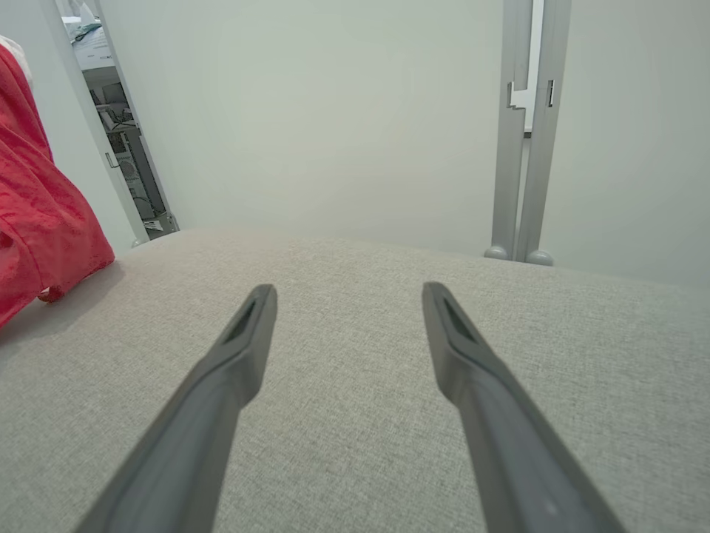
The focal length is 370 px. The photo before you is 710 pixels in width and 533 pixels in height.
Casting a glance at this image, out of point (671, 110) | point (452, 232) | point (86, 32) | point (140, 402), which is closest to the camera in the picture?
point (140, 402)

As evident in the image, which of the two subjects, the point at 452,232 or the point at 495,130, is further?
the point at 452,232

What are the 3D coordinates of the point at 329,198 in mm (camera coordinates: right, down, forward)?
(-57, -151, 814)

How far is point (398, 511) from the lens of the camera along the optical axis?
16.0 centimetres

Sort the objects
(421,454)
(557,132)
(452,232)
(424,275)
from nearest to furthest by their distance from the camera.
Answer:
(421,454), (424,275), (557,132), (452,232)

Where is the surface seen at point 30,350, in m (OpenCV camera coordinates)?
(-0.294, 0.077, 0.310)

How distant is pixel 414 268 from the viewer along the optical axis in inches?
13.96

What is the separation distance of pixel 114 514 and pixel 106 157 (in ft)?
3.329

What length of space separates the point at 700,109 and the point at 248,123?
2.583ft

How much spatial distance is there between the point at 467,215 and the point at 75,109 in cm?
87.2

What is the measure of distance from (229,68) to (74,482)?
827mm

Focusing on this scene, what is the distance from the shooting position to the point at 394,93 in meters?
0.635

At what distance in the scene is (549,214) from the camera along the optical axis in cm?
59.8

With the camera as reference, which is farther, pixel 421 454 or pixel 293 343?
pixel 293 343

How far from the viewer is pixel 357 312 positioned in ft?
0.965

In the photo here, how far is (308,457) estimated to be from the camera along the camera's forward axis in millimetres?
187

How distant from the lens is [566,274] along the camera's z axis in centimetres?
33.2

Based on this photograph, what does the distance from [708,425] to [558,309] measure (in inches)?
4.30

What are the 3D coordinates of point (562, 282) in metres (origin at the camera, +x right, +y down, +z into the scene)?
(0.172, 0.013, 0.313)

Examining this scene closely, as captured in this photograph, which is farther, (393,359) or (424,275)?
(424,275)

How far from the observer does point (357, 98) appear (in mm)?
673

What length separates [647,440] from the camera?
17.6 cm

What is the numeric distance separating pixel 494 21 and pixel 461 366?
0.596m
